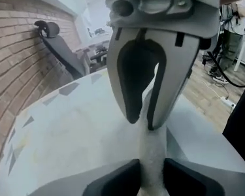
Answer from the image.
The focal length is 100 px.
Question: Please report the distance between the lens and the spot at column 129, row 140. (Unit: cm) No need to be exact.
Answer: Roughly 14 centimeters from the viewpoint.

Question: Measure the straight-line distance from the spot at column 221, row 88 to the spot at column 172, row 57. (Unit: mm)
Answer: approx 1726 millimeters

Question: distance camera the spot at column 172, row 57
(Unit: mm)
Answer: Around 69 millimeters.

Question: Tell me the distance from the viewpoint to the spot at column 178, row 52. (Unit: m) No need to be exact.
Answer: 0.07 meters.

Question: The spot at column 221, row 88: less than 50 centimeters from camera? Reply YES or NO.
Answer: NO

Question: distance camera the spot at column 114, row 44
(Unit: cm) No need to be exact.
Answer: Roughly 11 centimeters.

